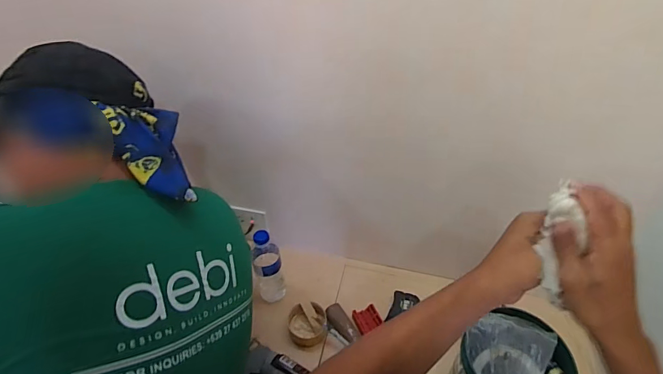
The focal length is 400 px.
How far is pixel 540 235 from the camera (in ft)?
1.377

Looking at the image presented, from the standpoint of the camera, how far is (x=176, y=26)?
69.8 cm

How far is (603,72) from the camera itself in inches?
23.26

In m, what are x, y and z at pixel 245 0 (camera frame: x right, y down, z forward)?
(-0.148, -0.319, 0.684)

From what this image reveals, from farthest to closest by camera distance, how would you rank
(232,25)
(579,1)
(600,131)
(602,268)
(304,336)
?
(304,336)
(232,25)
(600,131)
(579,1)
(602,268)

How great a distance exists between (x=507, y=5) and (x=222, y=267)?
56.8 cm

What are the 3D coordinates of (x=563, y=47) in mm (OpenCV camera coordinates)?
(352, -212, 593)

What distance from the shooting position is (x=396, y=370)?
431 mm

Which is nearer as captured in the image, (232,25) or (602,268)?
(602,268)

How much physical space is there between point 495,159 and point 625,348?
379 mm

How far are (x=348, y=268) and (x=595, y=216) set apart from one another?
2.055 feet

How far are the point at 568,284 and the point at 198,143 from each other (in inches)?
28.55

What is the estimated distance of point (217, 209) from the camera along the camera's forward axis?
59.4cm

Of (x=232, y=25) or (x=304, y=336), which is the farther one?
(x=304, y=336)

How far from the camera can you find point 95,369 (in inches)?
16.58

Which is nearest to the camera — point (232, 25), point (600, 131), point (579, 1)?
point (579, 1)

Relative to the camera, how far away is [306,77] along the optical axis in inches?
30.87

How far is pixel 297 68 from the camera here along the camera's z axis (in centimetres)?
77.2

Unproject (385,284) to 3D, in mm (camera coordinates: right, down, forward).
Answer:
(129, 231, 940)

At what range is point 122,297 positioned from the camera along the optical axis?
447 mm

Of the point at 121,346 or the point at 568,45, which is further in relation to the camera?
the point at 568,45

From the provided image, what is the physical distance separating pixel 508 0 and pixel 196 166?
679 mm

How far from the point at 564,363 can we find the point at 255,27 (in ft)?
2.505
